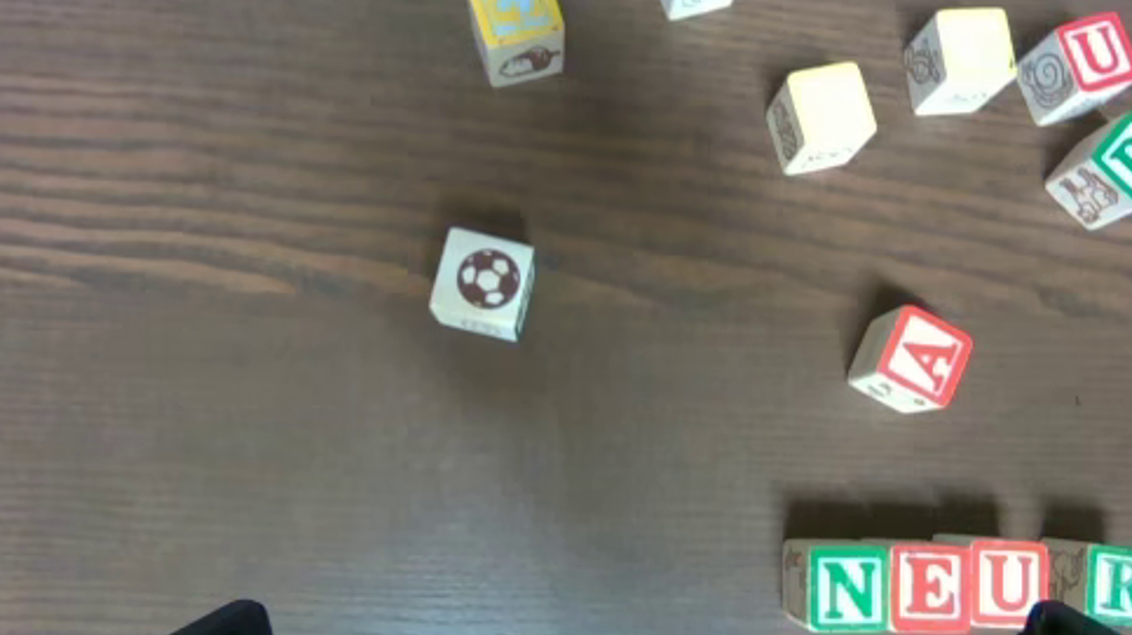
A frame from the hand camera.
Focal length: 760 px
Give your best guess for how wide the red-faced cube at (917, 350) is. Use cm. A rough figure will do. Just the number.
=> 4
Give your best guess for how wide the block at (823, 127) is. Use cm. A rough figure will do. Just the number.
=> 4
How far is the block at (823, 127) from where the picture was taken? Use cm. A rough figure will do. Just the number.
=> 29
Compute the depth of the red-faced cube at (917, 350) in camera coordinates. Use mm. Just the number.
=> 279
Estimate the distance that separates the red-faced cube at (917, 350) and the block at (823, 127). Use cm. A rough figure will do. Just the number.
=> 9
